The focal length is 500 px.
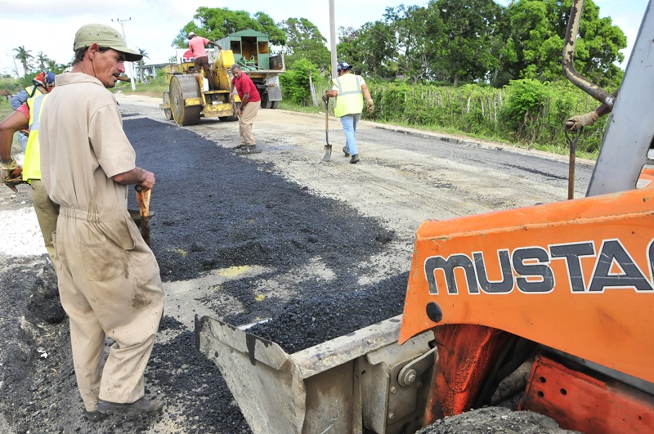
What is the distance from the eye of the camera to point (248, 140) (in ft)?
33.0

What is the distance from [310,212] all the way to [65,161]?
12.2ft

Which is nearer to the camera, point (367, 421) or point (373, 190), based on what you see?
point (367, 421)

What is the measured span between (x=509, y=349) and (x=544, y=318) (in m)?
0.48

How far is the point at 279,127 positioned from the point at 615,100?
13.2m

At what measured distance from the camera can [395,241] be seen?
16.0 feet

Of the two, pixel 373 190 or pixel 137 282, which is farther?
pixel 373 190

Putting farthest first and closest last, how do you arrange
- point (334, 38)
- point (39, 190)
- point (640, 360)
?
point (334, 38), point (39, 190), point (640, 360)

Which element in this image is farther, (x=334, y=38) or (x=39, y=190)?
(x=334, y=38)

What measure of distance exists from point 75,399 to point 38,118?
1.81m

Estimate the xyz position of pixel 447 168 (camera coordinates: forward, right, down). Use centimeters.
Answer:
(811, 197, -79)

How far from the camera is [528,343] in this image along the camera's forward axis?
1.70m

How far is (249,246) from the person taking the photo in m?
4.79

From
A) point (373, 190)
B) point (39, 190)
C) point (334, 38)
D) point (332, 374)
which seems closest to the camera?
point (332, 374)

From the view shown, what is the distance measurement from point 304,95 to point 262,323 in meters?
21.5

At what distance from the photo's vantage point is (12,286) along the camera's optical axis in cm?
386

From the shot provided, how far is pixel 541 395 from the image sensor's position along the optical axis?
1.52 metres

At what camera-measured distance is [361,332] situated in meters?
2.05

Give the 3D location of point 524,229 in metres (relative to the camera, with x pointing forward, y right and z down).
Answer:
(1.27, 0.50, 0.03)

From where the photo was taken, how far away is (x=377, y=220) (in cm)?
552

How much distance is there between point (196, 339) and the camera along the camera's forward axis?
228cm

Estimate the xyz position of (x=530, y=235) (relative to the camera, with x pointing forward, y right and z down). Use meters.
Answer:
(1.26, 0.51, 0.05)

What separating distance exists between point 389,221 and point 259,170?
10.9 ft
